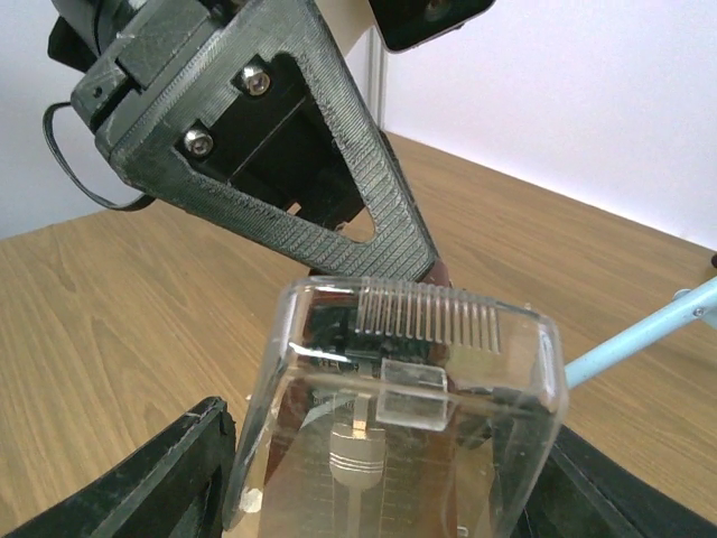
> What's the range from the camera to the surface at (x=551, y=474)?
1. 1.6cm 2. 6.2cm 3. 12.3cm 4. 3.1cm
2
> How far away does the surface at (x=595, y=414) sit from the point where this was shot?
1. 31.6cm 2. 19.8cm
1
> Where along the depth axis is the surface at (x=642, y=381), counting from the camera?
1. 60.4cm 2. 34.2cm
2
